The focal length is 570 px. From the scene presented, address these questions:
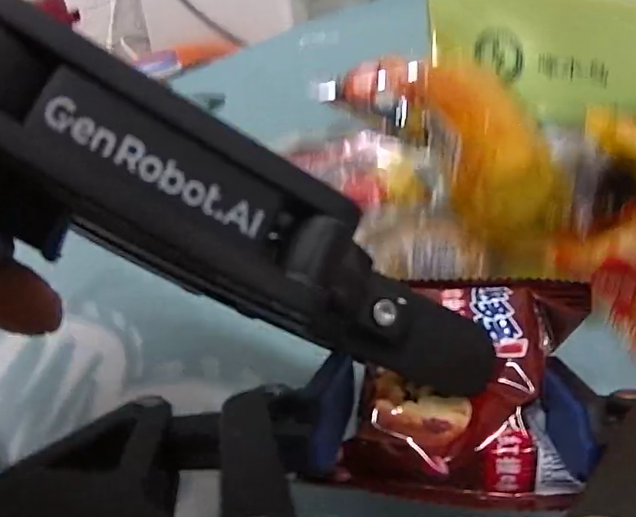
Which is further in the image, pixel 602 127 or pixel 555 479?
pixel 602 127

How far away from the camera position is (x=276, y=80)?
49.0cm

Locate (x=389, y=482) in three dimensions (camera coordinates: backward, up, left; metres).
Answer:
(-0.117, -0.049, -0.014)

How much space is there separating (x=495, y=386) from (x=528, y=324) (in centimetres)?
1.7

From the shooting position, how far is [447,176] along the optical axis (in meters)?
0.230

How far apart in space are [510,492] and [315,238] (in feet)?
0.224

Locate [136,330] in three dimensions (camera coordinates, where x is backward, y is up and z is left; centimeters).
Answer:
(-24.3, -3.2, 8.1)

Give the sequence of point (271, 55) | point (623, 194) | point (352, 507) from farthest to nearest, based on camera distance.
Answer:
point (271, 55) > point (623, 194) > point (352, 507)

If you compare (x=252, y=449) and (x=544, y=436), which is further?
(x=544, y=436)

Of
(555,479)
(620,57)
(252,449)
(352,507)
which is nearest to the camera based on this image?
(252,449)

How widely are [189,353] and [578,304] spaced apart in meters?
0.152

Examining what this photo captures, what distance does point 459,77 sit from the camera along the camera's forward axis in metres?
0.226

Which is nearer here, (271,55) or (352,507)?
(352,507)

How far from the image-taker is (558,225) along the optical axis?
7.68 inches

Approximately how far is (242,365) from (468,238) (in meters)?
0.098

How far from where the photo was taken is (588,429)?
92 millimetres

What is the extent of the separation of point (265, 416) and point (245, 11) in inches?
34.63

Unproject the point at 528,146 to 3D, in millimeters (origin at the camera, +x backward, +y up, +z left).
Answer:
(-198, 42, -77)

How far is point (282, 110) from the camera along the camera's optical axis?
427 millimetres

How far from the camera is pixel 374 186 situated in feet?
0.816

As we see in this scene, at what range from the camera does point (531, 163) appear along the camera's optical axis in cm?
19.6

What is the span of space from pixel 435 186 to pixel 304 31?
46.6cm

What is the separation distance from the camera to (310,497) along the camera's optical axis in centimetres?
15.5
